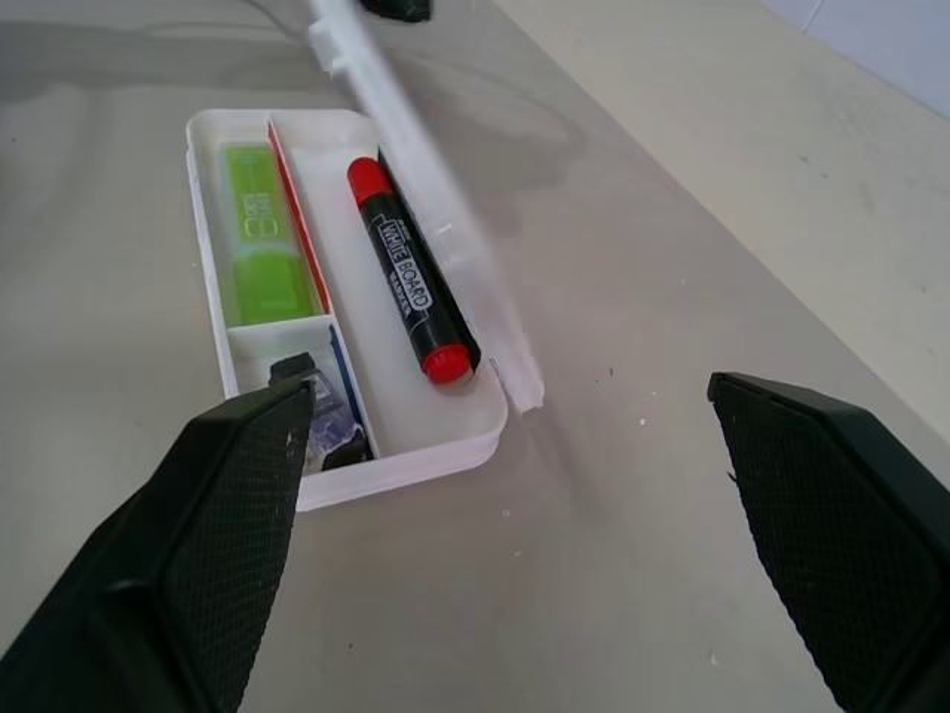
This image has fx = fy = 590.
(1) If you use the green marker at (x=263, y=232) as a reference, is the red marker at (x=408, y=291) on the left or the right in the photo?
[A] right
[B] left
Solution: [A]
(2) Is the width of the red marker at (x=408, y=291) over 4 cm?
[A] No
[B] Yes
Solution: [A]
